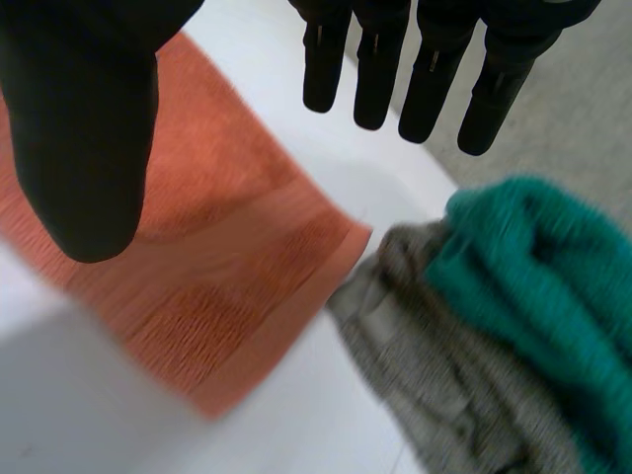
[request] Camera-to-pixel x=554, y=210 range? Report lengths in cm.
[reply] About 15.7 cm.
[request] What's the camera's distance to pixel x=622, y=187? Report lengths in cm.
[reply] About 49.3 cm.
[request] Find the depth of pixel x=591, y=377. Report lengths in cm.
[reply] About 15.5 cm.
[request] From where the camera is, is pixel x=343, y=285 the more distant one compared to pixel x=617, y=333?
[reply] Yes.
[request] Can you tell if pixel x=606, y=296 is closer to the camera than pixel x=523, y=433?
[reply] Yes.
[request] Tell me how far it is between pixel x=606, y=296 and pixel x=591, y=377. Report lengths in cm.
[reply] About 3.3 cm.
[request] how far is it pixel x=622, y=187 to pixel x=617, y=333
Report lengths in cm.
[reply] About 45.0 cm.
